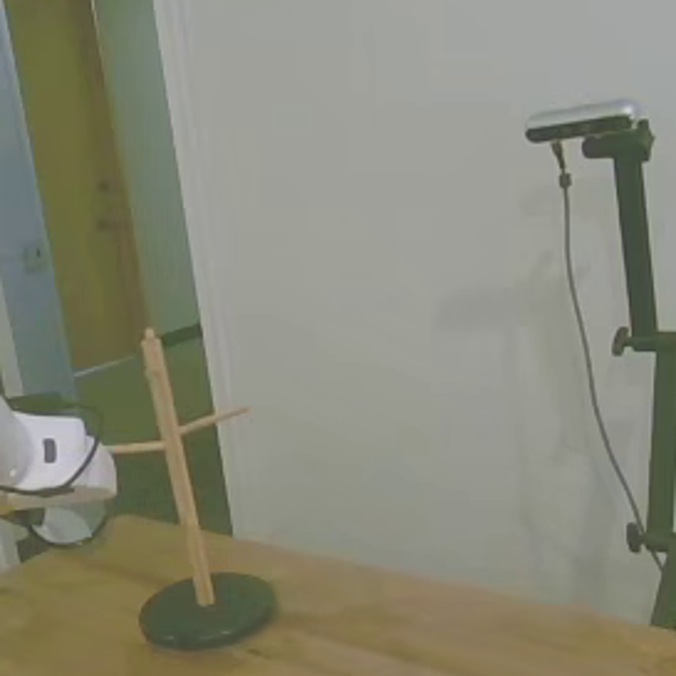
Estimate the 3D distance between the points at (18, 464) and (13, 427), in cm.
4.6
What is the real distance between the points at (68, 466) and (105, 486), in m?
0.053
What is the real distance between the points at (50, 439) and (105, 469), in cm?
6.5
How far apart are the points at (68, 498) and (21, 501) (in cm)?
8.2
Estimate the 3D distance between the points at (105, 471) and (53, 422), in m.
0.069
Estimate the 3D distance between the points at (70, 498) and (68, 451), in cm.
8.4
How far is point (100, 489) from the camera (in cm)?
86.9
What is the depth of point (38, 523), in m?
0.992
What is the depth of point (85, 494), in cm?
89.6
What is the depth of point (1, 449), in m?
0.743
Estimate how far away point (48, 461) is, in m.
0.827
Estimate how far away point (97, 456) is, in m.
0.871
